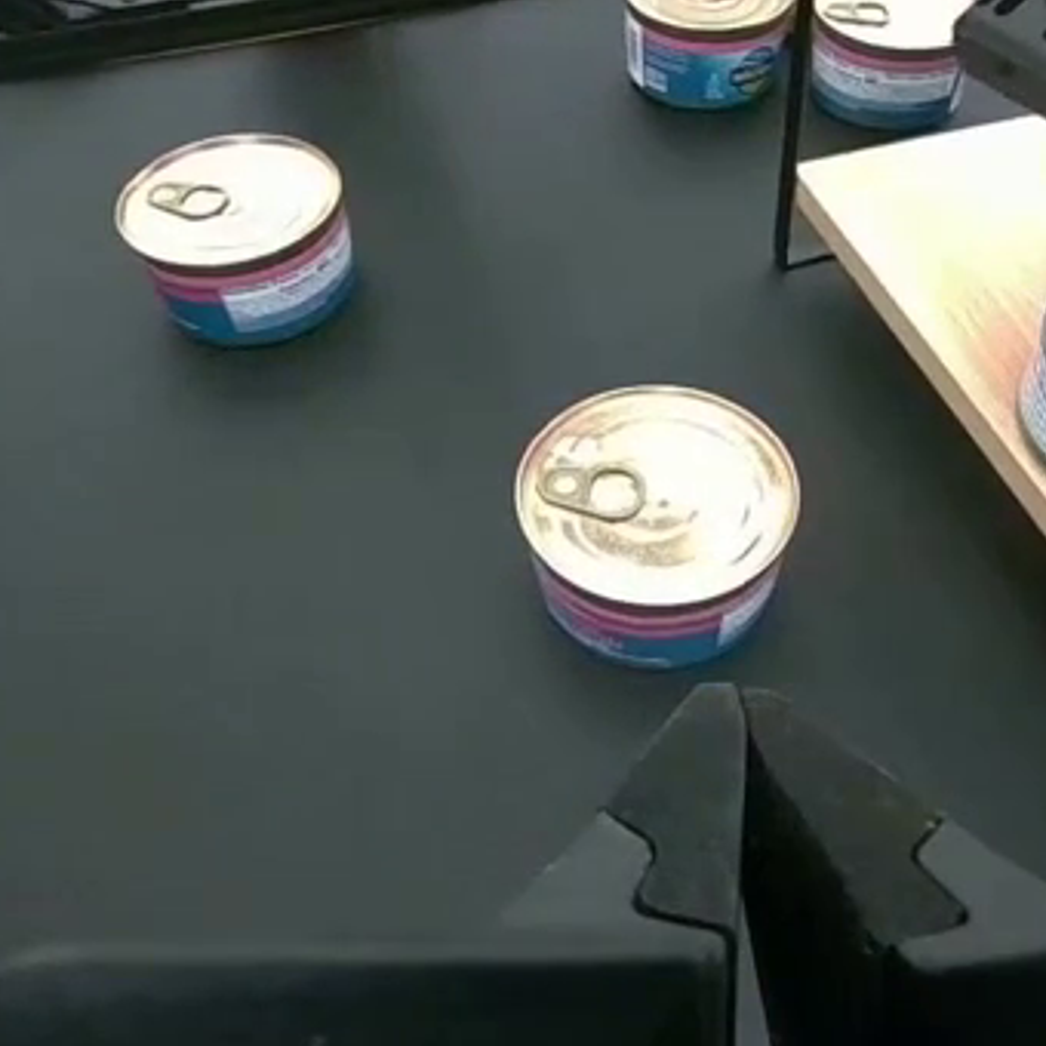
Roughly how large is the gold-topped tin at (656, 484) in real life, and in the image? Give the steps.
True span ~ 9.0 cm
Opposite edges: (656, 386), (656, 666)
Apparent span = 666 - 386 = 280 px
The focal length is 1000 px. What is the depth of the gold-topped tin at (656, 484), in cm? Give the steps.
Distance from the camera = focal length * true span / apparent span = 1000 * 9.0 / 280 = 32.1 cm
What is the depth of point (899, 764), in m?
0.297
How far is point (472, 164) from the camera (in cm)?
47.7
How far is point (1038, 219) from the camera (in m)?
0.383
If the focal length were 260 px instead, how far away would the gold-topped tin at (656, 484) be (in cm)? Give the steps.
Distance from the camera = focal length * true span / apparent span = 260 * 9.0 / 280 = 8.4 cm
